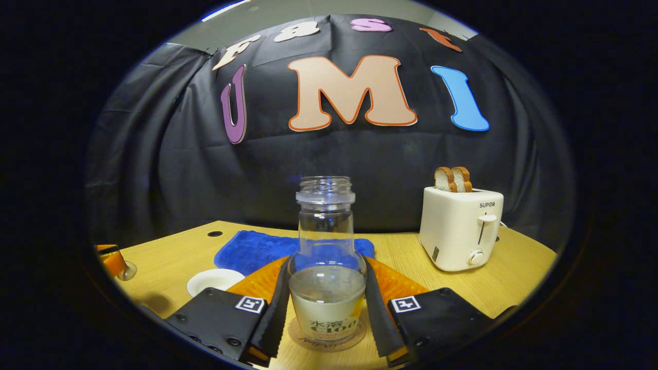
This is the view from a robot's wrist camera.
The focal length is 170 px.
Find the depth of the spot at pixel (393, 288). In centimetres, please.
~8.5 cm.
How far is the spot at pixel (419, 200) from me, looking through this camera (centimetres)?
~45.9 cm.
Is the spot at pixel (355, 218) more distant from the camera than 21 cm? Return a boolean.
True
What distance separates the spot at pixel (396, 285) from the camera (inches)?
~3.4 in.
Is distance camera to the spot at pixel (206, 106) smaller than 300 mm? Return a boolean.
False
